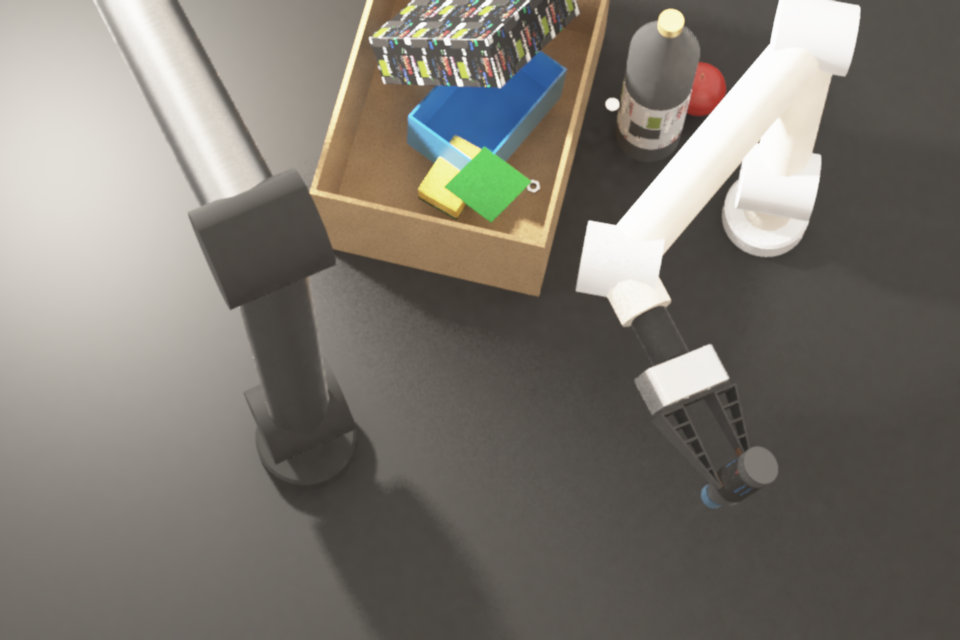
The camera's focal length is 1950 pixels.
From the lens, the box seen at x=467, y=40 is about 2.38 meters away.
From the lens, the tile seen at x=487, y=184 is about 2.49 meters away.
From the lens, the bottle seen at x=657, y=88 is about 2.43 meters away.
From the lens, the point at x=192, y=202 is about 2.60 meters away.
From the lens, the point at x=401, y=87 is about 2.66 meters away.
